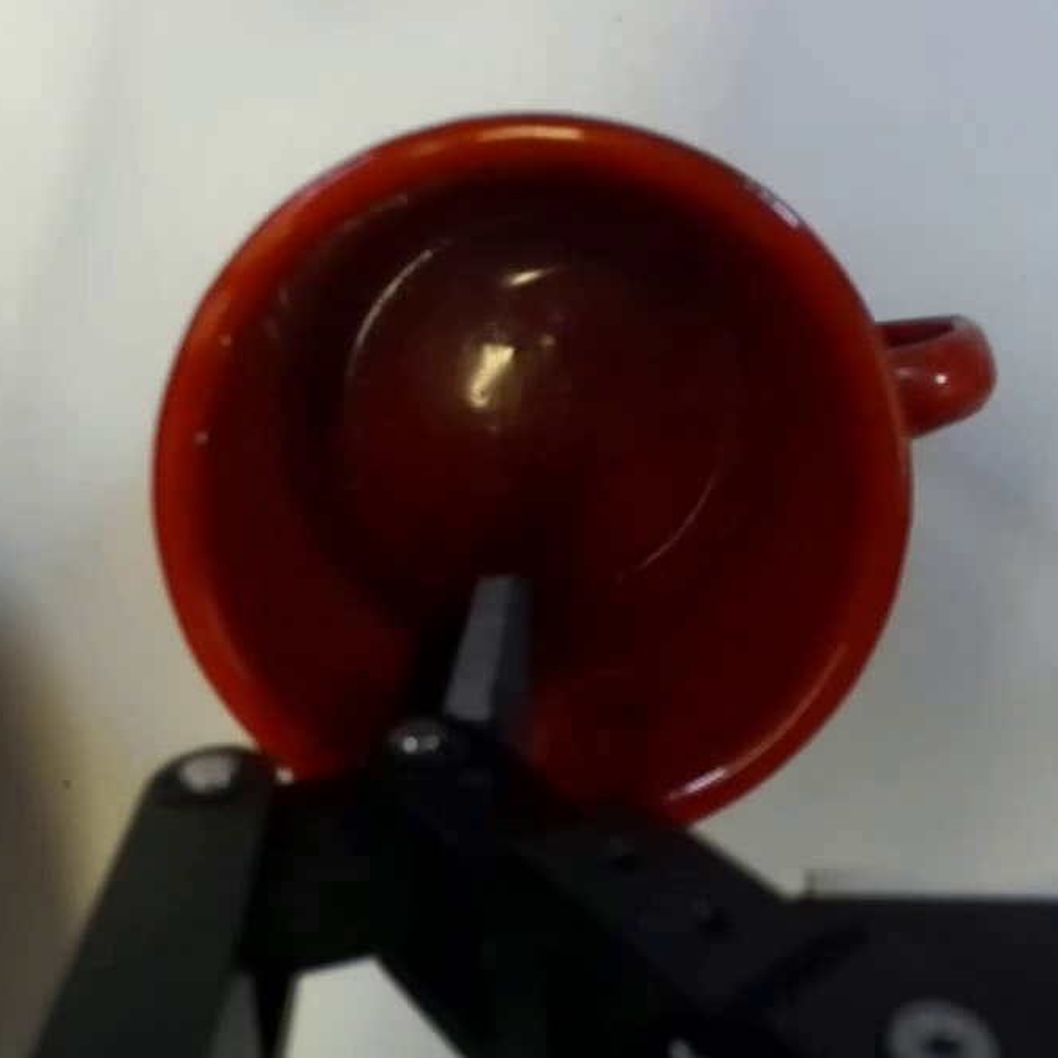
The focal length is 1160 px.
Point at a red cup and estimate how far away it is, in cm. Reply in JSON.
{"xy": [540, 373], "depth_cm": 20.4}
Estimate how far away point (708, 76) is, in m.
0.208
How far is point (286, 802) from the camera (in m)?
0.108
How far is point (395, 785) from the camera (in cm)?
10.8
